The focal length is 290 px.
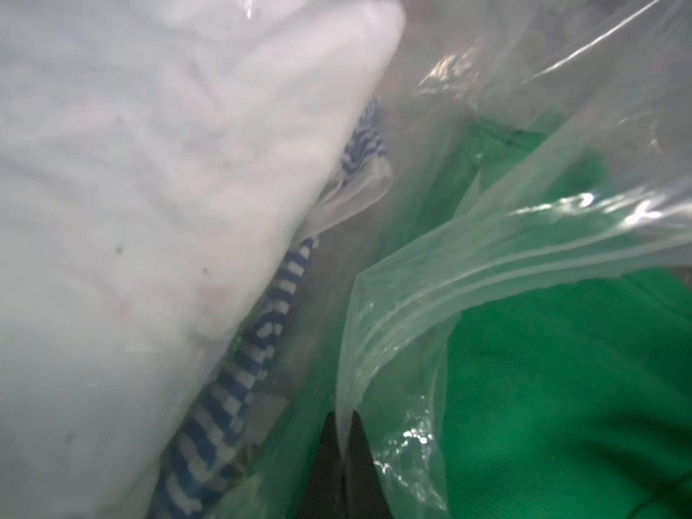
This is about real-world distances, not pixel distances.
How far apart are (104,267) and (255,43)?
9.6cm

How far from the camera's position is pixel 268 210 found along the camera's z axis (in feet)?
0.338

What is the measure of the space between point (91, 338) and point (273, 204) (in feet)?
0.210

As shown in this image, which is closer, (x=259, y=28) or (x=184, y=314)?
(x=184, y=314)

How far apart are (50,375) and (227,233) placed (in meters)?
0.058

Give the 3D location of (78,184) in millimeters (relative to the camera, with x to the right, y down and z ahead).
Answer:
(-85, -22, 93)

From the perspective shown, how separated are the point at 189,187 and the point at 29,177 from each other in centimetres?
4.5

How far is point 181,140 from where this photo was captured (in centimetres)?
10.4

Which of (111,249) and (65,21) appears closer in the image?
(111,249)

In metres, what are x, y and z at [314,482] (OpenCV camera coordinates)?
(-0.007, 0.048, 0.067)

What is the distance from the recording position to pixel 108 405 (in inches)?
3.29

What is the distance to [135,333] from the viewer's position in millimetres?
86

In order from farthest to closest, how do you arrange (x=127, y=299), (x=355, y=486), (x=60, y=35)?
(x=60, y=35)
(x=127, y=299)
(x=355, y=486)

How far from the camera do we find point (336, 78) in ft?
0.383

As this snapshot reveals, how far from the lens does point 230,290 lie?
98mm

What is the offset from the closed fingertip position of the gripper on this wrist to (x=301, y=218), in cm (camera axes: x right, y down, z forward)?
(-1.9, -6.5, 1.7)

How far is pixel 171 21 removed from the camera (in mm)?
118

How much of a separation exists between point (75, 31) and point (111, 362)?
11.8cm

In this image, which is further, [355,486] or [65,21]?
[65,21]

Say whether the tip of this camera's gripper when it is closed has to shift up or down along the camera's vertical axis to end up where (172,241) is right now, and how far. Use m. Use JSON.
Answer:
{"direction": "up", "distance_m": 0.056}

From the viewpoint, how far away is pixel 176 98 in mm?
108

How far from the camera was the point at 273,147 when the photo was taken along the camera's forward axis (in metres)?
0.109

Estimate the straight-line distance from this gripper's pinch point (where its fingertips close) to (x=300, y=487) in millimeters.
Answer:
37

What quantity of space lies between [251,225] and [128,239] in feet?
0.120

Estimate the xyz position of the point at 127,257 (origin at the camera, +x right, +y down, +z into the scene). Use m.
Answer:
(-0.067, 0.000, 0.090)

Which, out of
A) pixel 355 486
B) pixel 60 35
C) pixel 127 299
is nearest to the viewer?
pixel 355 486

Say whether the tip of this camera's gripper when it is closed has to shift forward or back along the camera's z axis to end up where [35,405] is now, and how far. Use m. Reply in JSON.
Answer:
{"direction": "back", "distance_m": 0.018}
